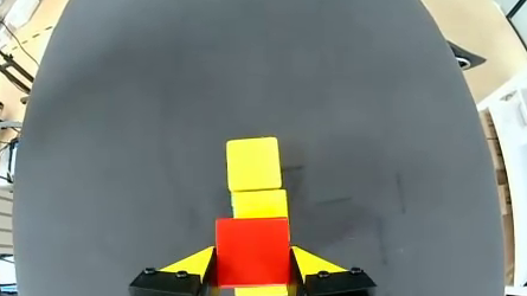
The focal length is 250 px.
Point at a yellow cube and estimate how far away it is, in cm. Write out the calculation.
Location: (252, 162)
Edge pixels: (228, 166), (280, 162)
Size in the image = sqrt((280 - 228)^2 + (166 - 162)^2) = 52 px
Physical size ≈ 3.0 cm
Depth = focal length * physical size / size in the image = 250 * 3.0 / 52 = 14.4 cm
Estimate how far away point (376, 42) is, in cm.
28.0
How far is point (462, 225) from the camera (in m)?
0.213
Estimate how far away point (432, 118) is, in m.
0.249
